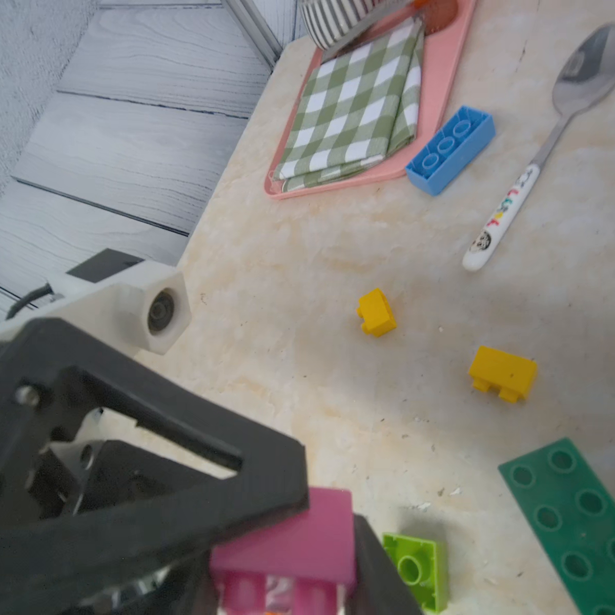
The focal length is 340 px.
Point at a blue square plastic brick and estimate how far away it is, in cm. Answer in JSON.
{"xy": [467, 131], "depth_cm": 27.0}
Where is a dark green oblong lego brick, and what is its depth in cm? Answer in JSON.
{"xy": [614, 577], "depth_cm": 12.3}
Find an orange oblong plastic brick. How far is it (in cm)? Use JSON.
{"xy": [498, 368], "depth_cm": 20.8}
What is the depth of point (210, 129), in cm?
58.2
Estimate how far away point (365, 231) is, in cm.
32.9
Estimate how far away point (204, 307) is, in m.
0.454
